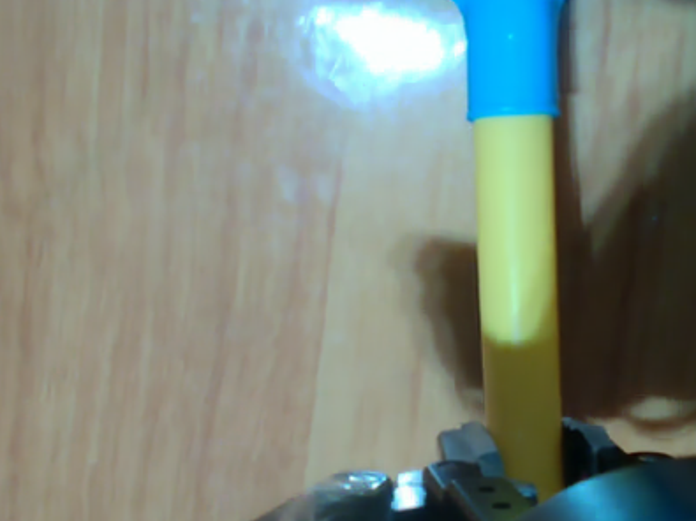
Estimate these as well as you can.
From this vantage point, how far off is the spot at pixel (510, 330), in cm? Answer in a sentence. The distance between the camera and the spot at pixel (510, 330) comes out to 17.8 cm.
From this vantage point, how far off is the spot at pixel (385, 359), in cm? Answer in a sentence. The distance between the camera and the spot at pixel (385, 359) comes out to 26.5 cm.
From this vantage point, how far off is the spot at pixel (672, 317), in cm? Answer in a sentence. The distance between the camera and the spot at pixel (672, 317) comes out to 24.1 cm.
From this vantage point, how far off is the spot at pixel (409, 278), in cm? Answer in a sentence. The distance between the camera and the spot at pixel (409, 278) comes out to 25.5 cm.
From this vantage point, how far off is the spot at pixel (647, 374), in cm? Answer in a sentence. The distance between the camera and the spot at pixel (647, 374) comes out to 24.8 cm.
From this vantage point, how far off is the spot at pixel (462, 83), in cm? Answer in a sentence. The distance between the camera and the spot at pixel (462, 83) comes out to 23.4 cm.
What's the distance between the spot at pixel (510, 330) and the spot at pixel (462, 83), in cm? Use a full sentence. Taking depth into account, the spot at pixel (510, 330) and the spot at pixel (462, 83) are 8.8 cm apart.
